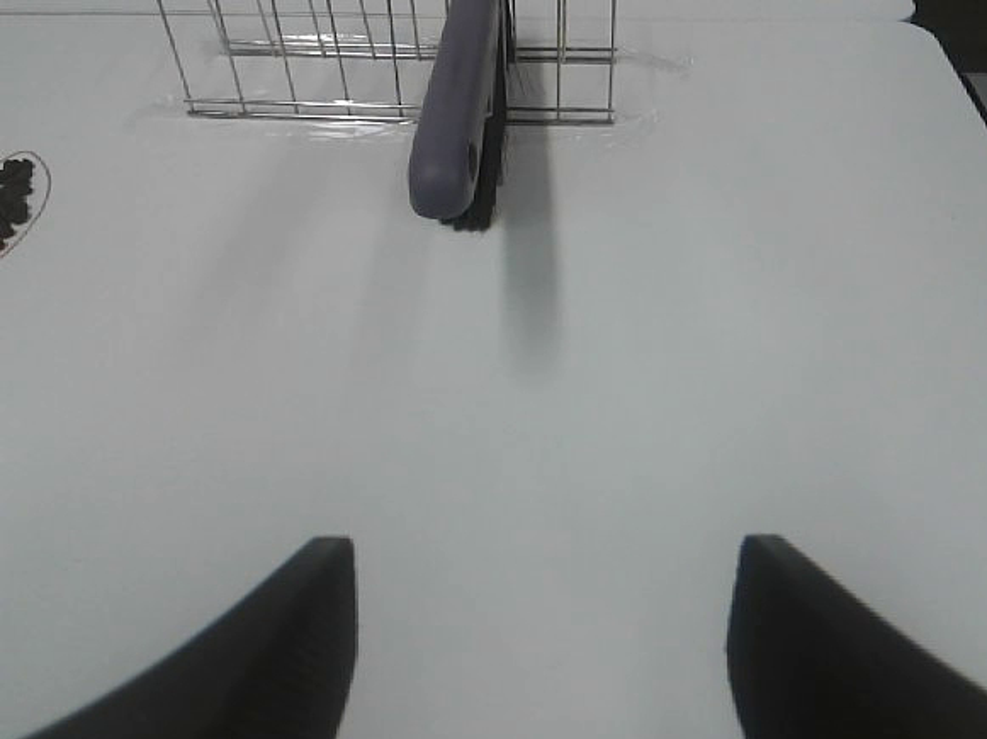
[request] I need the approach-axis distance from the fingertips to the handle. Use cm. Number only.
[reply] 25.5
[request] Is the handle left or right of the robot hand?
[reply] left
